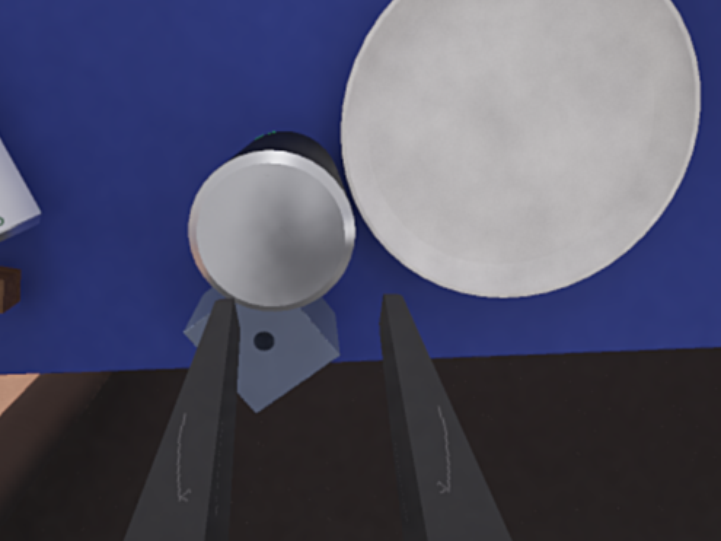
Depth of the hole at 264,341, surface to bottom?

Approximately 1.8 cm

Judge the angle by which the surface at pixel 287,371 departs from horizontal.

Approximately 0 deg

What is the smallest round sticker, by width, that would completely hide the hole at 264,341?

Approximately 1.2 cm

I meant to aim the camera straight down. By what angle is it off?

Approximately 20 deg

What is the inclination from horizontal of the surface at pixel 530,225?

Approximately 0 deg

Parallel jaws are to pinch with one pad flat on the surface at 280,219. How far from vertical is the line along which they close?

Approximately 0 deg

